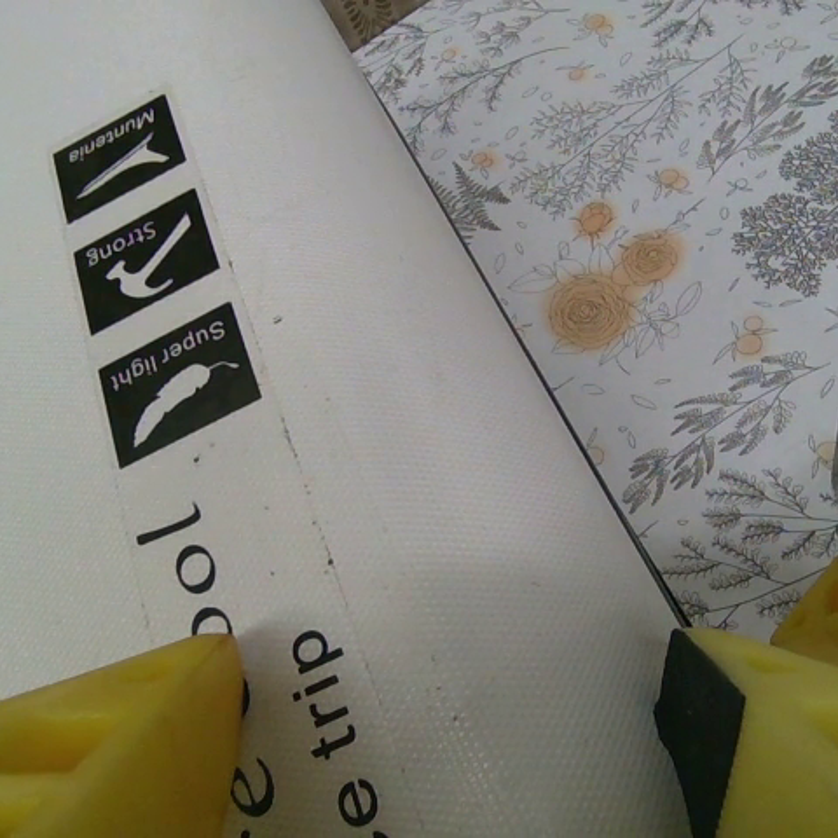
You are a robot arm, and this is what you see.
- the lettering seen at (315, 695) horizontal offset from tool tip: 0.9 in to the left.
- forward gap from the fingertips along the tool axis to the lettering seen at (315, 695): 0.5 in.
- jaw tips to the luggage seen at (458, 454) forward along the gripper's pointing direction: 1.6 in.
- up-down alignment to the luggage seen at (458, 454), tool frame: 0.4 in up.
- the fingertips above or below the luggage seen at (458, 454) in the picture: Below.
